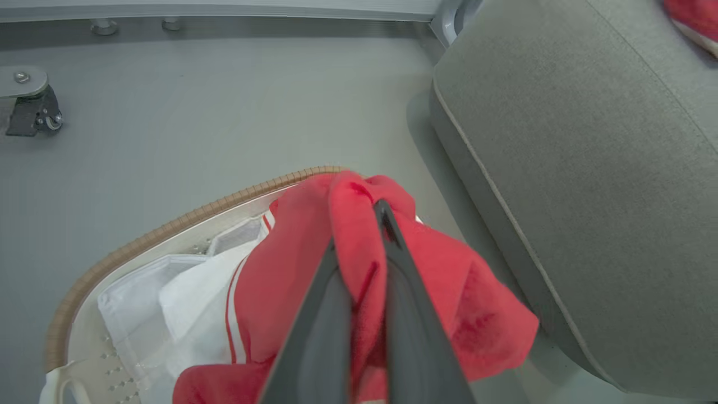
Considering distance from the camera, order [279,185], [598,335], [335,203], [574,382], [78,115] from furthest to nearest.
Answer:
[574,382]
[78,115]
[598,335]
[279,185]
[335,203]

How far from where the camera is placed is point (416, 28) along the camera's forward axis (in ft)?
2.357

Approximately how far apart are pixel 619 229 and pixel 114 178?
2.014ft

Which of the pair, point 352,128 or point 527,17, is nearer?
point 527,17

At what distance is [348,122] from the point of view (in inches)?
20.50

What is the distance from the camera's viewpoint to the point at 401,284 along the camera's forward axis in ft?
0.235

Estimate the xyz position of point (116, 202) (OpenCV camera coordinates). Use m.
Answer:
(-0.315, 0.010, 0.344)

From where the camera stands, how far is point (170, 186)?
1.225ft

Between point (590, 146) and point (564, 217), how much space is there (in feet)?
0.297

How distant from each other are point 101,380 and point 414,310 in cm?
27.1

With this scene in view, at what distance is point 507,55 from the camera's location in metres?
0.347

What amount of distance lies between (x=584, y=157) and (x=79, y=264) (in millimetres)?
594

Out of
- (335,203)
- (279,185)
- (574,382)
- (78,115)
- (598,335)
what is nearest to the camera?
(335,203)

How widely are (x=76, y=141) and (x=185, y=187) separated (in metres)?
0.157

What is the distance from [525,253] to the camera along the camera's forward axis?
0.392m

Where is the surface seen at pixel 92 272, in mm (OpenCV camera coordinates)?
(-195, 57, 191)

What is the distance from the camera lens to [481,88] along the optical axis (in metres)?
0.389

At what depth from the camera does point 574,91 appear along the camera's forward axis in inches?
11.70

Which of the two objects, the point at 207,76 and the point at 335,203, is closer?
the point at 335,203

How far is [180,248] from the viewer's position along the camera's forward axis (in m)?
0.236

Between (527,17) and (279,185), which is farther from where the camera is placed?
(527,17)

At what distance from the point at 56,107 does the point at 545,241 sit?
67.0 centimetres

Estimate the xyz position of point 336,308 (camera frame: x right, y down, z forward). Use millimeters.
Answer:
(-6, 28, 66)
